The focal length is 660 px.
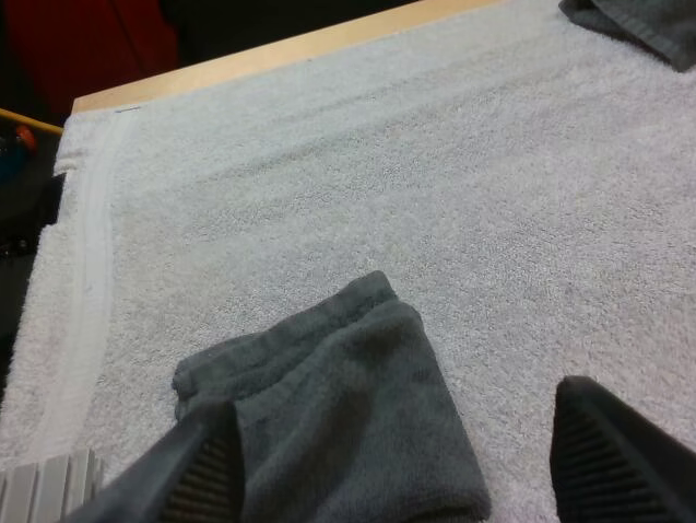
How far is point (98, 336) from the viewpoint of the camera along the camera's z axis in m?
0.384

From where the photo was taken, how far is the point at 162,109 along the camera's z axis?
53.8 cm

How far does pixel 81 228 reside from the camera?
45.5 cm

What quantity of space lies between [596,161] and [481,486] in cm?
22.6

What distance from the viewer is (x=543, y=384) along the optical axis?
31.0 centimetres

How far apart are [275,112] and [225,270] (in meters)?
0.154

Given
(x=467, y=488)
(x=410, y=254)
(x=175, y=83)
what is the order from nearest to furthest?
(x=467, y=488) < (x=410, y=254) < (x=175, y=83)

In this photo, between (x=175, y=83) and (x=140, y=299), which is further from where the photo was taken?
(x=175, y=83)

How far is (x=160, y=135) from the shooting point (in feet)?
1.683

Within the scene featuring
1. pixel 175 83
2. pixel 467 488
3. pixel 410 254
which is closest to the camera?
pixel 467 488

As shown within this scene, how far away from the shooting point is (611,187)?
0.386m

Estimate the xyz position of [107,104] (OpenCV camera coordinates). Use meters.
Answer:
(-0.202, -0.132, 0.572)

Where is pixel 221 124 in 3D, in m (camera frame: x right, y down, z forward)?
(-0.094, -0.102, 0.502)

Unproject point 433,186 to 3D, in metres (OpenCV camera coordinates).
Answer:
(0.053, -0.046, 0.411)

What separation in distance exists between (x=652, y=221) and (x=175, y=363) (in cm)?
27.0

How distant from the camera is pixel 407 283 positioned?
14.39 inches

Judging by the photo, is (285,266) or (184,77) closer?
(285,266)

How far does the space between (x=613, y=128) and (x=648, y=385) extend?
7.34 inches

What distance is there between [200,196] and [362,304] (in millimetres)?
162

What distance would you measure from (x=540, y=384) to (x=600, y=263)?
0.269 feet

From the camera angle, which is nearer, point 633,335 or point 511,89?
point 633,335

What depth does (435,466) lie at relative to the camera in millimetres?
268

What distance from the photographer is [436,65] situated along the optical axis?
494 millimetres
